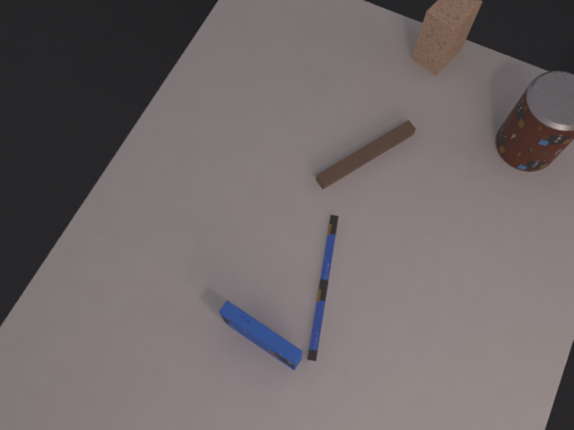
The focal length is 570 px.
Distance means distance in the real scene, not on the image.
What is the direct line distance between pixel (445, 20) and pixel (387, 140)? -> 152 millimeters
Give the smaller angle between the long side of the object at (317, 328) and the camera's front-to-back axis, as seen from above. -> 11°
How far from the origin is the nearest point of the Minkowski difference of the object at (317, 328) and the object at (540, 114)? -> 214 millimeters
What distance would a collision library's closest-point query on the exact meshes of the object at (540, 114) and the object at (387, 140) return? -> 100 millimeters
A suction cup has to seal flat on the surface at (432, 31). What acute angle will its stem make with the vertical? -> 90°
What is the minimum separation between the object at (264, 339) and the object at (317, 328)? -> 6 millimeters
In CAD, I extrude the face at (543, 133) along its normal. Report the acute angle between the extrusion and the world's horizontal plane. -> 0°
